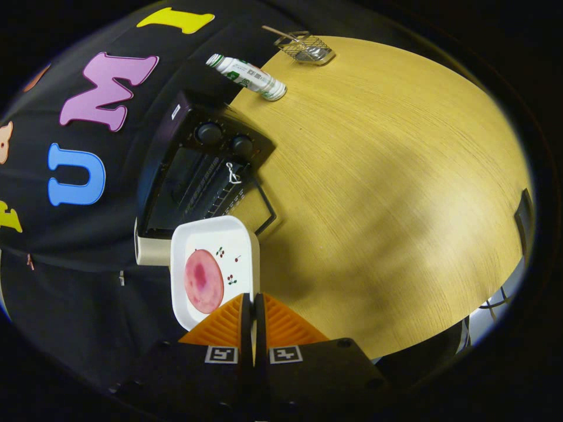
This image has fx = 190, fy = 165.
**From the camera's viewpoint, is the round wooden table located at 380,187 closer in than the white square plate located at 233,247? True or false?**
False

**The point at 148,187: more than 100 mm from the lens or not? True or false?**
True

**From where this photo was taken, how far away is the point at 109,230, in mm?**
653 mm

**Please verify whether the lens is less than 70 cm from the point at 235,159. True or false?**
True

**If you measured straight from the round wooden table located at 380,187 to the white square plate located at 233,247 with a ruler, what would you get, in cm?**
20.2 cm

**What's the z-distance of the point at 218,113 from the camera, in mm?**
245 mm

